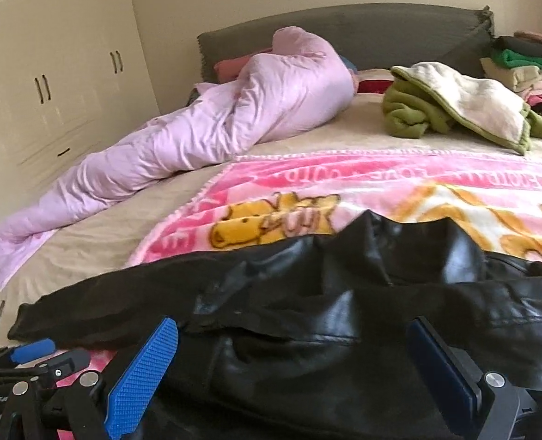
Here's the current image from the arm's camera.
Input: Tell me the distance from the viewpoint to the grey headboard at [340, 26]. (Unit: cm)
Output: 154.3 cm.
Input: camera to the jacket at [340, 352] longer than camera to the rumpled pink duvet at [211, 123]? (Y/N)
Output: N.
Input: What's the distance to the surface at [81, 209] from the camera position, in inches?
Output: 28.9 in.
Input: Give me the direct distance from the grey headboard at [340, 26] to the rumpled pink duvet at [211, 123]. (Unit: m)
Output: 1.400 m.
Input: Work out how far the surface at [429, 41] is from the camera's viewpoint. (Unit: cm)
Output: 134.7 cm.
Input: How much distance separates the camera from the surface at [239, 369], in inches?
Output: 8.5 in.
